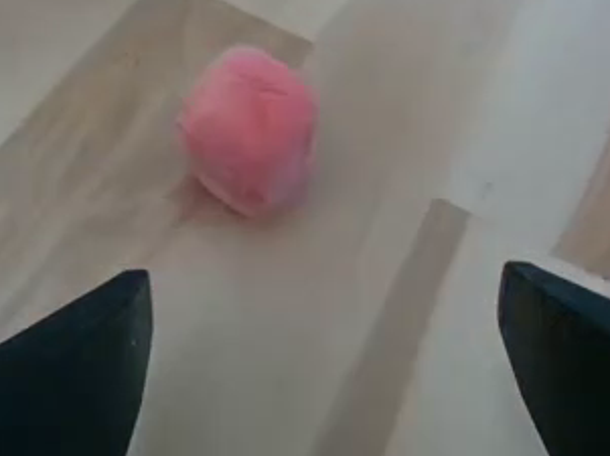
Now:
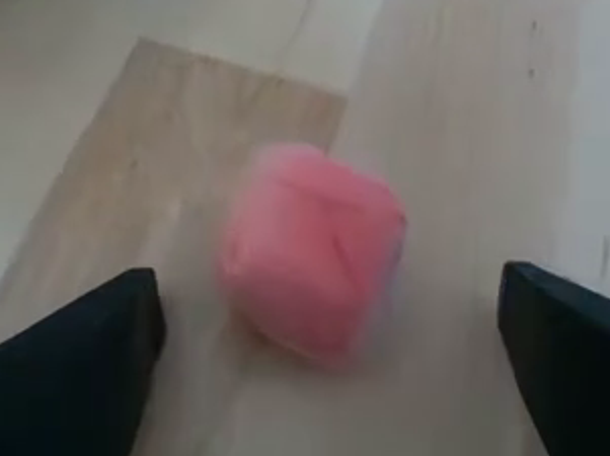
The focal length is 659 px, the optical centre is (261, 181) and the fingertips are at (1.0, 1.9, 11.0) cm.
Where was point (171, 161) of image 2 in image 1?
[165, 65]
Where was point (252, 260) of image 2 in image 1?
[199, 119]
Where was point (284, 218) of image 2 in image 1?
[227, 93]
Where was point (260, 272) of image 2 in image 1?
[203, 128]
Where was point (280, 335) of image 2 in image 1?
[212, 183]
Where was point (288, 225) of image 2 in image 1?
[230, 98]
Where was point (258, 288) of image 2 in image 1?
[200, 141]
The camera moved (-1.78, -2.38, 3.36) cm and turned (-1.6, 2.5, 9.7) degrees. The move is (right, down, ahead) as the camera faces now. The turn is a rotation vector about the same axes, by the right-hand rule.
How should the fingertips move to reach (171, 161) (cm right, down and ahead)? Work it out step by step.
In image 1: (165, 65)
Lens distortion: small
Without the rotation = (165, 65) rotated by (1.6, -2.5, -9.7) degrees = (115, 66)
Disparity in y = 66 − 161 = -95 px
Pixels from centre = 66 − 181 = -115 px
Depth = (focal length × move down − pixels from centre × move ahead) / disparity = (659 × (-2.38) − (-115) × 3.36) / (-95) = (-1568.42 − (-386.4)) / (-95) = -1182.02 / (-95) = 12.4 cm
Right of the camera = (x − centre x) × depth / focal length = (171 − 261) × 12.4 / 659 = -1.7 cm
Down from the camera = (y − centre y) × depth / focal length = (161 − 181) × 12.4 / 659 = -0.4 cm
Offset = (right, down, depth) − fingertips = (-1.7, -0.4, 12.4) − (1.0, 1.9, 11.0) = (-2.7, -2.3, 1.4) cm
Between the fingers? no
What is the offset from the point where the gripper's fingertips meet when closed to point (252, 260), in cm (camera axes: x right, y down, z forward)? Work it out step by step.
In image 1: (199, 119)
Lens distortion: small
Without the rotation = (199, 119) rotated by (1.6, -2.5, -9.7) degrees = (159, 114)
Disparity in y = 114 − 260 = -146 px
Pixels from centre = 114 − 181 = -67 px
Depth = (focal length × move down − pixels from centre × move ahead) / disparity = (659 × (-2.38) − (-67) × 3.36) / (-146) = (-1568.42 − (-225.12)) / (-146) = -1343.3 / (-146) = 9.2 cm
Right of the camera = (x − centre x) × depth / focal length = (252 − 261) × 9.2 / 659 = -0.1 cm
Down from the camera = (y − centre y) × depth / focal length = (260 − 181) × 9.2 / 659 = 1.1 cm
Offset = (right, down, depth) − fingertips = (-0.1, 1.1, 9.2) − (1.0, 1.9, 11.0) = (-1.1, -0.8, -1.8) cm
Between the fingers? maybe
